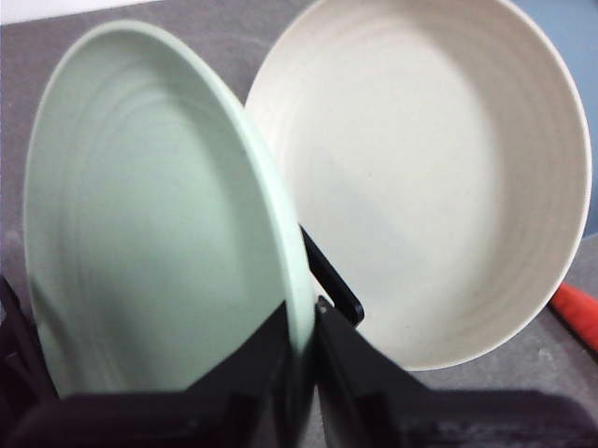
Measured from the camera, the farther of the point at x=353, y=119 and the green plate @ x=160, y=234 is the point at x=353, y=119.
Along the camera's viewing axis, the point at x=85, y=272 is 21.9 centimeters out.
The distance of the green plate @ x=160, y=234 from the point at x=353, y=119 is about 12.4 centimeters.
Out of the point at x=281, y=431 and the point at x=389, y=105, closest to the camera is the point at x=281, y=431.
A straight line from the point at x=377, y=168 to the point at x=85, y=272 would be 16.2 centimeters long.
